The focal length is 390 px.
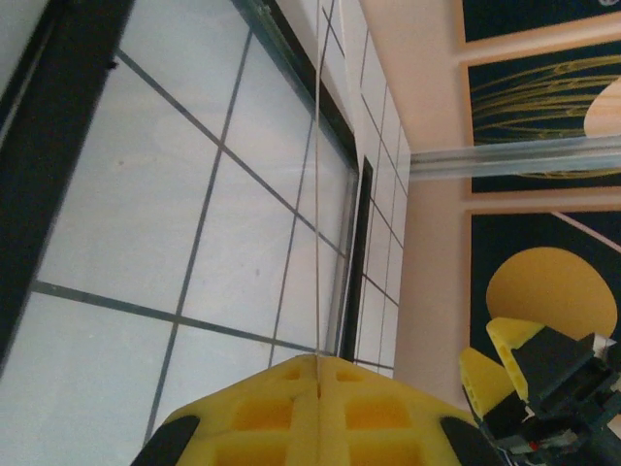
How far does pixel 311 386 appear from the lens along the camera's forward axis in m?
0.074

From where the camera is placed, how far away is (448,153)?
0.730m

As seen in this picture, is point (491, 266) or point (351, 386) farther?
point (491, 266)

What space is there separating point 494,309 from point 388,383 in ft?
2.116

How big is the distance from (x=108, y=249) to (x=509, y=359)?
11.22 inches

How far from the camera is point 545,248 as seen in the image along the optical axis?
2.110 ft

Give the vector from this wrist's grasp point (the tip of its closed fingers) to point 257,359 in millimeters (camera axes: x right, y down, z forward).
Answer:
(-35, 49, 161)

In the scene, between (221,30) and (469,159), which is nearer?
(221,30)

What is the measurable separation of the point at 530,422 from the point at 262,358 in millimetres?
232

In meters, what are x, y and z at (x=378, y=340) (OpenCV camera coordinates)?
(0.097, 0.145, 0.529)

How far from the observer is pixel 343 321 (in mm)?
385

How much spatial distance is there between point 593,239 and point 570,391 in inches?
18.26

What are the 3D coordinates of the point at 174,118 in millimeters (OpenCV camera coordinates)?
(-66, -57, 189)

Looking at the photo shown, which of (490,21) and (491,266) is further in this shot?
(491,266)

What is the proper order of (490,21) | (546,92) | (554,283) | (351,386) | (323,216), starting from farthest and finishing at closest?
(554,283) > (546,92) > (490,21) > (323,216) > (351,386)

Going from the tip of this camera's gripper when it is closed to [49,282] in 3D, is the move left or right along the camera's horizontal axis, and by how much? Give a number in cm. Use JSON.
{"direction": "left", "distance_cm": 9.3}

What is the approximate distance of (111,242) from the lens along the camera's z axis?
15.7cm

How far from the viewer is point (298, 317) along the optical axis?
1.012 feet

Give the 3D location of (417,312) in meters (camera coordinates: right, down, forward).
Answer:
(0.194, 0.136, 0.681)

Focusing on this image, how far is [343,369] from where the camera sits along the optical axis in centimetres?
8.2

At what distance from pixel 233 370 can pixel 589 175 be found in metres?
0.701

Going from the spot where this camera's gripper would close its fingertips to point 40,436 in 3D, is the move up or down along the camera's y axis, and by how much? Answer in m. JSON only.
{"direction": "down", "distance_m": 0.036}

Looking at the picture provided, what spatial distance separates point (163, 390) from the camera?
0.182m

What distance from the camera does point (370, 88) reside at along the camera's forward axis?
19.21 inches

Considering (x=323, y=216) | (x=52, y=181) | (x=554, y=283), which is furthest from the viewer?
(x=554, y=283)

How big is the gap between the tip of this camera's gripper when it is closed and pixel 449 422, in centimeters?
3.8

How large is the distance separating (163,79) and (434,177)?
65.6cm
